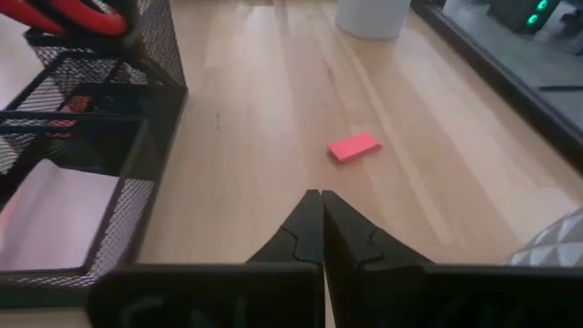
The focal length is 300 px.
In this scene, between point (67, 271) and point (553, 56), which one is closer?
point (67, 271)

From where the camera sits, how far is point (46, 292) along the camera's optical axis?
145 mm

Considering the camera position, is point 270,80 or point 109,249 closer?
point 109,249

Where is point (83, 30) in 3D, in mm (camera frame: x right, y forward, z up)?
(-105, 150, 68)

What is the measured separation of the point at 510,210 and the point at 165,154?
0.890 ft

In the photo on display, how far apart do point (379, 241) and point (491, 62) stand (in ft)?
1.27

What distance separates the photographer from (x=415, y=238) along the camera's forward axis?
0.673ft

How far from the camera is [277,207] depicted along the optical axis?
21.4 centimetres

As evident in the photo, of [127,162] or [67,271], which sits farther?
[127,162]

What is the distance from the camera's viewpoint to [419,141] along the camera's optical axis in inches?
10.84

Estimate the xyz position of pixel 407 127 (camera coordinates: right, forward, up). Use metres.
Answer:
(0.114, 0.289, 0.037)

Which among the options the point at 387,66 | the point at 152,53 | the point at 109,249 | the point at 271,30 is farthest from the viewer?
the point at 271,30

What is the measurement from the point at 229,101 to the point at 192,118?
0.04 m

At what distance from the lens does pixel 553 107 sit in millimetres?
295

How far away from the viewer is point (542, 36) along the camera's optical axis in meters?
2.61

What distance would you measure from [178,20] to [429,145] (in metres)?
0.36

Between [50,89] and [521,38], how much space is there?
10.978 feet

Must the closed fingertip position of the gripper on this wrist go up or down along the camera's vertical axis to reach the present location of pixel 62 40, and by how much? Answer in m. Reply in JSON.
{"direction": "up", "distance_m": 0.085}

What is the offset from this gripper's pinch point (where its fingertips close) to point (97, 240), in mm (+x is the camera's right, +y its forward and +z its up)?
(-99, 26, -16)

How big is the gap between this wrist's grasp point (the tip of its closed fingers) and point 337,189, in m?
0.12

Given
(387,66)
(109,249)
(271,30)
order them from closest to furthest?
(109,249) < (387,66) < (271,30)

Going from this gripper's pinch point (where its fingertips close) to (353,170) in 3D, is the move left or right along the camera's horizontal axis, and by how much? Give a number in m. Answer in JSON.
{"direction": "right", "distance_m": 0.042}

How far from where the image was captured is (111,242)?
149 millimetres

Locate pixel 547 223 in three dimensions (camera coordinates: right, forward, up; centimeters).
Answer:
(19.3, 22.1, -4.4)

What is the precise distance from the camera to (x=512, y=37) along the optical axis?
2552mm

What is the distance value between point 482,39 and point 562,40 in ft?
2.37

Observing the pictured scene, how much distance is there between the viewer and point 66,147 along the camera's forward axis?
0.21 m
